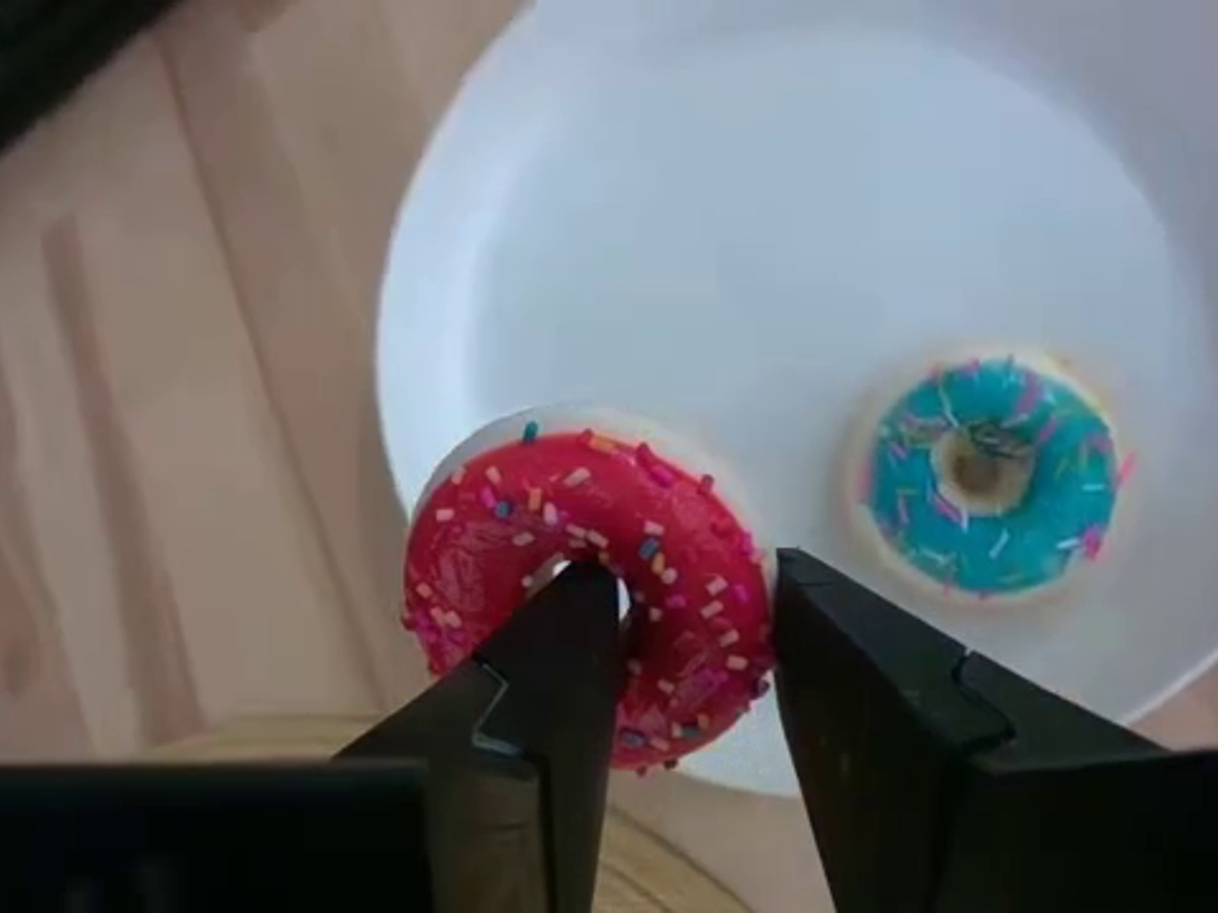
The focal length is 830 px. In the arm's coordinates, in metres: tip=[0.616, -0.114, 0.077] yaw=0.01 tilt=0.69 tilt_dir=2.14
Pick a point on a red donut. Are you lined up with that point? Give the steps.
Red donut: at (694, 594)
Spot straight below the gripper: (709, 592)
Offset right in the picture: about 0.003 m
Offset up in the picture: about 0.000 m
Picture right, in the arm's axes = (cos(yaw), sin(yaw)) = (cos(0.01), sin(0.01)) = (1.000, 0.010)
Picture up, in the arm's axes = (-sin(yaw), cos(yaw)) = (-0.010, 1.000)
Move = offset right * picture right + offset up * picture up = 0.003 * (1.000, 0.010) + 0.000 * (-0.010, 1.000) = (0.003, 0.000) m
New position = tip + move = (0.616, -0.114) + (0.003, 0.000) = (0.619, -0.114) m
Distance to move = sqrt(0.003^2 + 0.000^2) = 0.003 m
Lined up (within 0.02 m)? 0.003 < 0.02, so yes
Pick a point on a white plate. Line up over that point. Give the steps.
White plate: at (661, 226)
Spot straight below the gripper: (709, 592)
Offset right in the picture: about -0.032 m
Offset up in the picture: about 0.090 m
Picture right, in the arm's axes = (cos(yaw), sin(yaw)) = (cos(0.01), sin(0.01)) = (1.000, 0.010)
Picture up, in the arm's axes = (-sin(yaw), cos(yaw)) = (-0.010, 1.000)
Move = offset right * picture right + offset up * picture up = -0.032 * (1.000, 0.010) + 0.090 * (-0.010, 1.000) = (-0.033, 0.090) m
New position = tip + move = (0.616, -0.114) + (-0.033, 0.090) = (0.583, -0.024) m
Distance to move = sqrt((-0.033)^2 + 0.090^2) = 0.096 m
Lined up before the move (within 0.02 m)? 0.096 >= 0.02, so no
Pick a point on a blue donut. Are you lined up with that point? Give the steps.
Blue donut: at (990, 478)
Spot straight below the gripper: (709, 592)
Offset right in the picture: about 0.036 m
Offset up in the picture: about 0.024 m
Picture right, in the arm's axes = (cos(yaw), sin(yaw)) = (cos(0.01), sin(0.01)) = (1.000, 0.010)
Picture up, in the arm's axes = (-sin(yaw), cos(yaw)) = (-0.010, 1.000)
Move = offset right * picture right + offset up * picture up = 0.036 * (1.000, 0.010) + 0.024 * (-0.010, 1.000) = (0.036, 0.024) m
New position = tip + move = (0.616, -0.114) + (0.036, 0.024) = (0.652, -0.090) m
Distance to move = sqrt(0.036^2 + 0.024^2) = 0.043 m
Lined up (within 0.02 m)? 0.043 >= 0.02, so no
